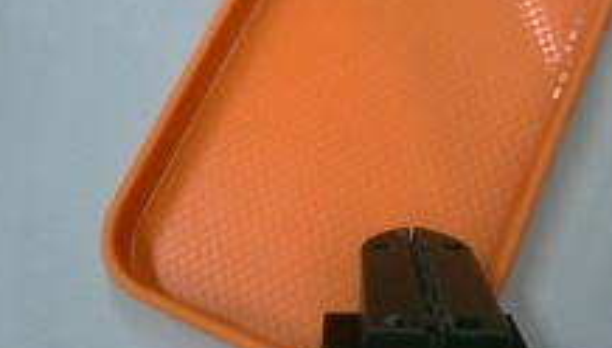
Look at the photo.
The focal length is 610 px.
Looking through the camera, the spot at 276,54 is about 0.138 m away.
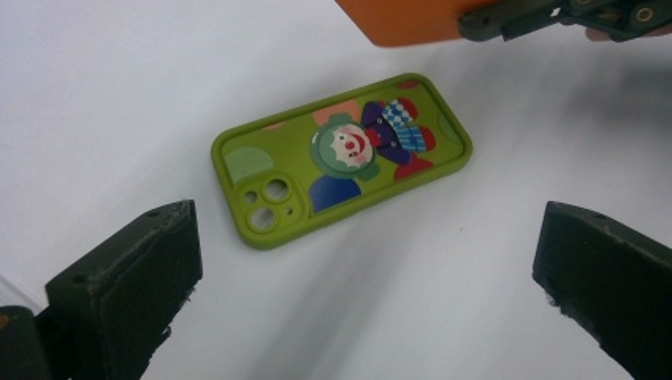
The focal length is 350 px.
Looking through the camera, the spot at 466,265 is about 0.197 m away.
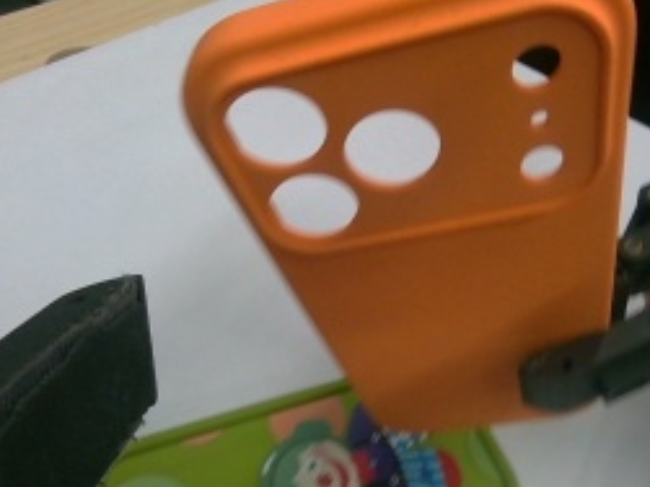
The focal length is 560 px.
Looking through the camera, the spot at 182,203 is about 0.303 m away.
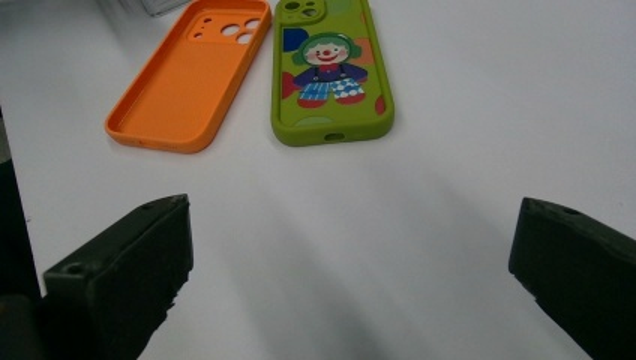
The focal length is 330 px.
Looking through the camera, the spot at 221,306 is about 0.154 m away.
